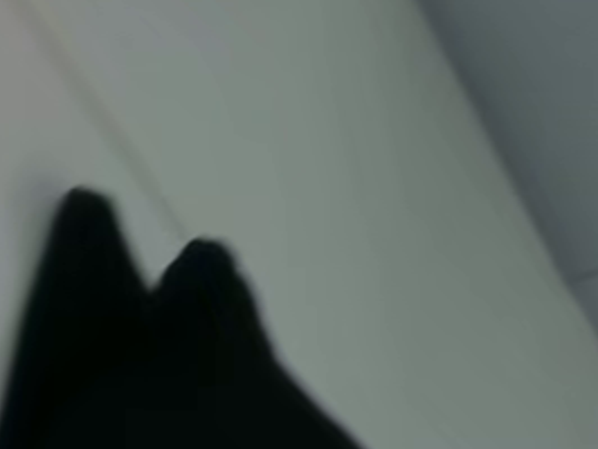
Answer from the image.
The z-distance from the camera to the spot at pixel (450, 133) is 861 mm.
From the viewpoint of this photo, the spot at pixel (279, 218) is 480 mm away.
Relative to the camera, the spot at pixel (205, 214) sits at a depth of 413 mm.
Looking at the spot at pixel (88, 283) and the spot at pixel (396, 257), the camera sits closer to the spot at pixel (88, 283).
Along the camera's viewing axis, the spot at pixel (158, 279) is 355 mm out.
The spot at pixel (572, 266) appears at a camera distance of 1089 mm.
